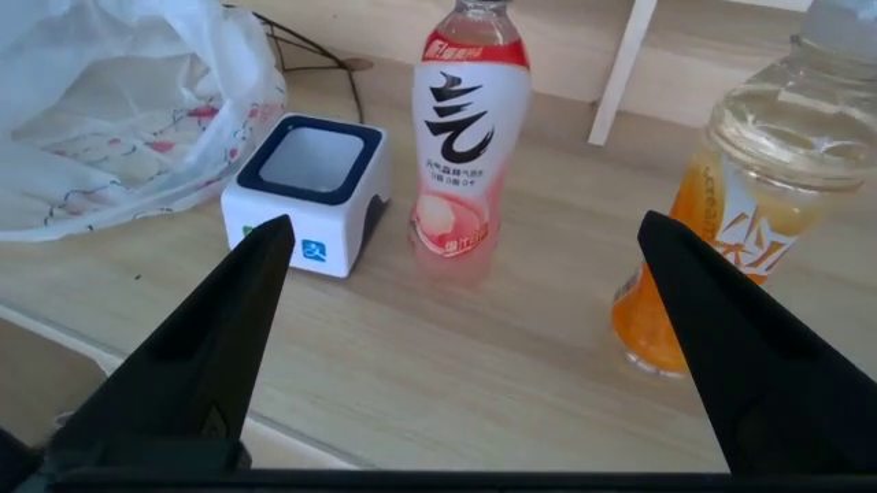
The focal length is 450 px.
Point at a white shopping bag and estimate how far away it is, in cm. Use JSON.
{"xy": [117, 123], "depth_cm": 49.4}
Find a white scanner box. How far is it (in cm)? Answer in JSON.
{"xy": [310, 192], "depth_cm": 31.7}
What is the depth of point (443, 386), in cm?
28.7
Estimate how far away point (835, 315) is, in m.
0.345
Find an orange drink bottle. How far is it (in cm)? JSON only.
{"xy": [736, 221], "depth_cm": 18.9}
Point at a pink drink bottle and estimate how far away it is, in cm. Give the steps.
Pixel: (469, 138)
Endpoints: (415, 128), (519, 129)
Span in pixels = √((519 - 415)² + (129 - 128)²) = 104 px
Real span ≈ 5.8 cm
Depth = focal length · real span / span in pixels = 450 · 5.8 / 104 = 25.1 cm
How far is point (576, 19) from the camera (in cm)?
52.2
